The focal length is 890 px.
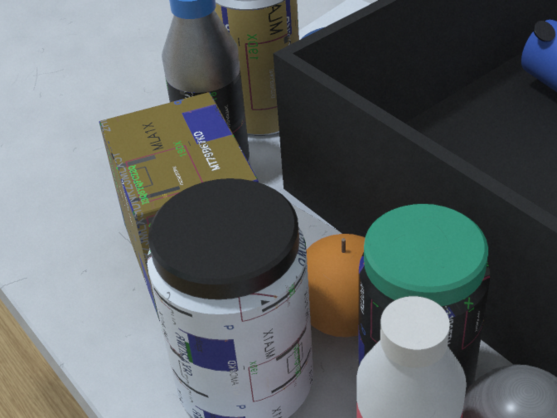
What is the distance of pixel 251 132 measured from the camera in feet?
2.324

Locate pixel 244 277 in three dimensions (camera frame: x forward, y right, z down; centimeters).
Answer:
(42.8, -1.7, 3.3)

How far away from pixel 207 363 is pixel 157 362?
0.323 feet

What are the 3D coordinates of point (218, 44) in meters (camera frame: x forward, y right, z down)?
(0.592, -0.040, -0.109)

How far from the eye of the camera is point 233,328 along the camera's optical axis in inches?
17.51

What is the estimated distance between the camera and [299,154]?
62.2cm

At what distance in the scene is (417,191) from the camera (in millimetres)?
530

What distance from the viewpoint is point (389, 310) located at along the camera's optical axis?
0.395 meters

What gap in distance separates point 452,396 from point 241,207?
0.144 meters

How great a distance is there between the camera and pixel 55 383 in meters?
1.571

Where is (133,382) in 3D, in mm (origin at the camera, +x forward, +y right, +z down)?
(547, -88, 106)

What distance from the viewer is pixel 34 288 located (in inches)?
24.00

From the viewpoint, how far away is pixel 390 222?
1.506 feet

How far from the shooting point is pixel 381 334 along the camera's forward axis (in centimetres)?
39.1

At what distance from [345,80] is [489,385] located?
262 millimetres

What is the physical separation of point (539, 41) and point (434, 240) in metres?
0.317

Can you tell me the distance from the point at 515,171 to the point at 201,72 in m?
0.246

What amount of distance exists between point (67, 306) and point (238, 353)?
18.2cm
